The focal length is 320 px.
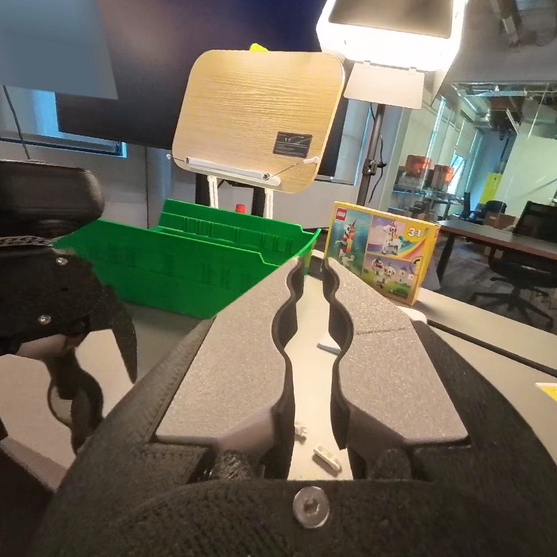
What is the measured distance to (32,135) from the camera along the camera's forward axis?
2.422 meters

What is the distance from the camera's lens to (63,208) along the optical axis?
0.521 feet

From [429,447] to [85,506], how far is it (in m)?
0.063

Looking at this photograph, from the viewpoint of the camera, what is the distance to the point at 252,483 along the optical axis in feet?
0.173

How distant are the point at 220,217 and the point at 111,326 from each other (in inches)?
14.37

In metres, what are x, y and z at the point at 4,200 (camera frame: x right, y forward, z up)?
(-0.110, 0.145, 0.031)

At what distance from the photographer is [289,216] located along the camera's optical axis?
4.399m

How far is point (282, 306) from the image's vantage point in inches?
4.05

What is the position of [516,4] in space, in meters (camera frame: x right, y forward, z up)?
(2.602, 3.218, 2.952)

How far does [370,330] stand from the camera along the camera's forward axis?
8.9cm

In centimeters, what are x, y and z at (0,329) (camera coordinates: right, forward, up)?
(-14.6, 18.7, -2.8)

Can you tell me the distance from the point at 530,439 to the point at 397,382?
2.8cm

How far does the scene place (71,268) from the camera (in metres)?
0.225

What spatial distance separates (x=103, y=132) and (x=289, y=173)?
1.150 metres

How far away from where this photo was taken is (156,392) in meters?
0.077

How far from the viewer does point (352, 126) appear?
15.703 ft

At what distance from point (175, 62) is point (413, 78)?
3.799ft
